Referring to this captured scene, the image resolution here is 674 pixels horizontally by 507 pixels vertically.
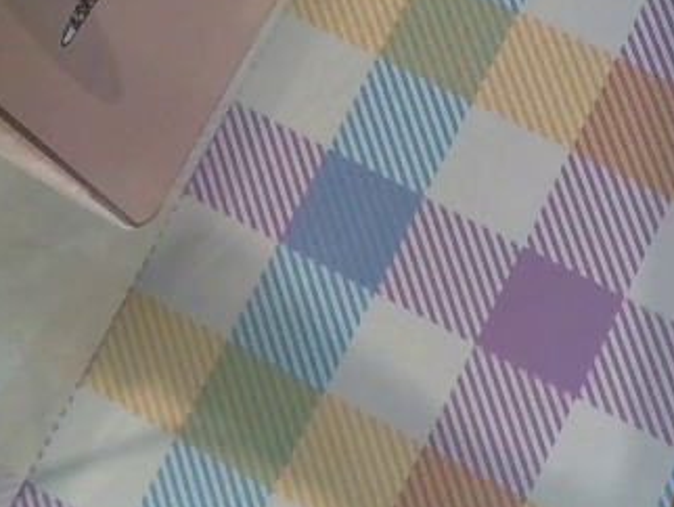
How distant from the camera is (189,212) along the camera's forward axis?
67.7cm

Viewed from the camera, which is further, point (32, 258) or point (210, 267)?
point (210, 267)

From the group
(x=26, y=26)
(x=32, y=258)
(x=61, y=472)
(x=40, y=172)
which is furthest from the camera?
(x=61, y=472)

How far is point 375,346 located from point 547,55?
0.918ft

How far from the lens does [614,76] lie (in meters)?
0.687

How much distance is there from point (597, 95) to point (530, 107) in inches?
2.19

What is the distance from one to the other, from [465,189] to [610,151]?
0.397ft

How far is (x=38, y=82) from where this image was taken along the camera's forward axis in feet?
0.452

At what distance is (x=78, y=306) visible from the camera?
1.668 ft

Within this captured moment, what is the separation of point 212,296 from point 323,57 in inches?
8.69

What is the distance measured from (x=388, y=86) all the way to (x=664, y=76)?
22.6 centimetres

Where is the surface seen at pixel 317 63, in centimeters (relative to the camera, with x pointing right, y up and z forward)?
(-1.7, 16.0, 68.9)

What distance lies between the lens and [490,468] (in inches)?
25.88

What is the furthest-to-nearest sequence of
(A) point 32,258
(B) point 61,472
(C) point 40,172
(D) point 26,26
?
(B) point 61,472 → (A) point 32,258 → (C) point 40,172 → (D) point 26,26

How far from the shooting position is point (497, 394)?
66.3 centimetres

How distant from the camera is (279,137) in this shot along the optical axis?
0.683 m

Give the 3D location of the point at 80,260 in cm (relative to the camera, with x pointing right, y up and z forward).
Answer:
(-14.9, -0.4, 47.0)

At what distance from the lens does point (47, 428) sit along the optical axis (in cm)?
57.8

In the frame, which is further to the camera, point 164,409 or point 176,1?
point 164,409

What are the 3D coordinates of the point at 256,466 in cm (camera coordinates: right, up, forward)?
(-6.5, -16.8, 65.9)

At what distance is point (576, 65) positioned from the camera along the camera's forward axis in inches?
27.07

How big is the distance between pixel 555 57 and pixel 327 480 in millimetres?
392
